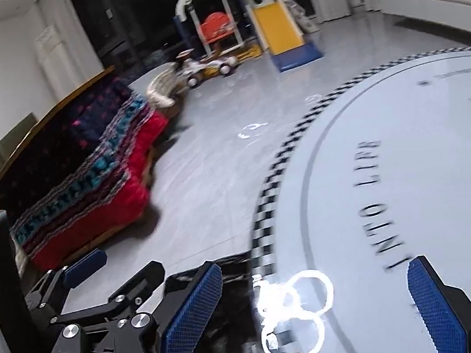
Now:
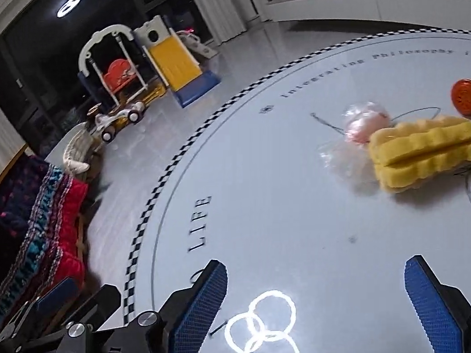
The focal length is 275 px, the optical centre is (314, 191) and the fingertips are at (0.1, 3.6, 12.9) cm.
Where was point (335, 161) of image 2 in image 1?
out of view
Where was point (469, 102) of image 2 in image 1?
out of view
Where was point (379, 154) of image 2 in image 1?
out of view
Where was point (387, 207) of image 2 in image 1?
out of view
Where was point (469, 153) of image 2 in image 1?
out of view
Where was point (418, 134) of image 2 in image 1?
out of view
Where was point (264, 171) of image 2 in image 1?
[435, 133]
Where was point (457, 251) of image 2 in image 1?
out of view
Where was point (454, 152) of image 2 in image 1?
out of view
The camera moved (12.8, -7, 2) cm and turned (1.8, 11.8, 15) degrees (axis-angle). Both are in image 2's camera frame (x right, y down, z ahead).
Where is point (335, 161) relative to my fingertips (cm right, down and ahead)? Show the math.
Match in image 1: out of view, so can't triangulate
Depth by eye ≈ 26.4 cm
Right of the camera = (x − centre x) × depth / focal length = (335 − 314) × 26.4 / 275 = 2.0 cm
Down from the camera = (y − centre y) × depth / focal length = (161 − 191) × 26.4 / 275 = -2.9 cm
Offset = (right, down, depth) − fingertips = (2.0, -2.9, 26.4) − (0.1, 3.6, 12.9) = (1.9, -6.5, 13.5) cm
Between the fingers? no
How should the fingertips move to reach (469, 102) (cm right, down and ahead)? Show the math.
Match in image 1: out of view, so can't triangulate
Depth by eye ≈ 27.0 cm
Right of the camera ≈ 18.0 cm
Down from the camera ≈ -10.4 cm
Offset = (right, down, depth) − fingertips = (18.0, -10.4, 27.0) − (0.1, 3.6, 12.9) = (17.9, -14.0, 14.1) cm
Between the fingers? no
